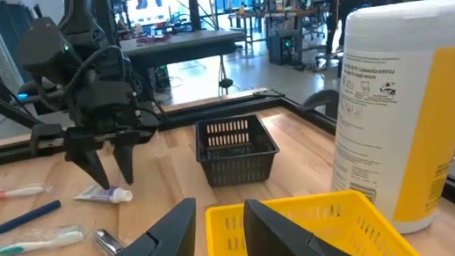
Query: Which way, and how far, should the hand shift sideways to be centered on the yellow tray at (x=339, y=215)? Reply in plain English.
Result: It comes to 0.131m to the right.
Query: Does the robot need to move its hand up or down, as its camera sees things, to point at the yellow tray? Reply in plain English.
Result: The answer is down.
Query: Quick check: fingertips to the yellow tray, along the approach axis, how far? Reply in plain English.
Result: I'd say 0.152m.
